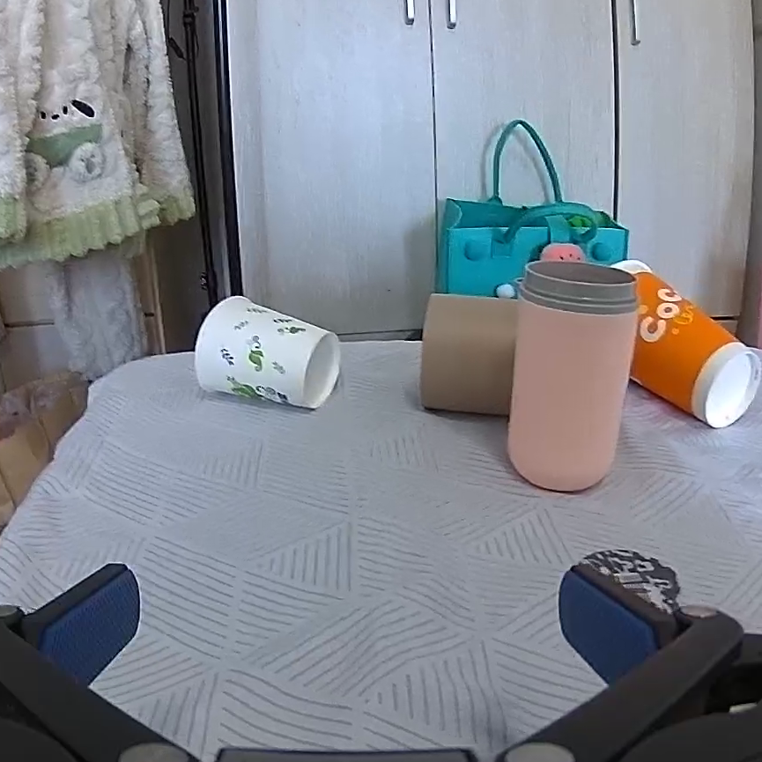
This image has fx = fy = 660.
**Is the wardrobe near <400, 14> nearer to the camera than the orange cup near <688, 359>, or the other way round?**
The orange cup.

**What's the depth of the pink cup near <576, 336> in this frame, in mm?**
295 mm.

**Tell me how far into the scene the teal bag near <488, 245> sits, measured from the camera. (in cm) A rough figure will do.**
93 cm.

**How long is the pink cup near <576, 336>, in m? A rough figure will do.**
0.12 m.

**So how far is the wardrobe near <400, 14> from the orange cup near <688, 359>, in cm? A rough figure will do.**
85 cm.

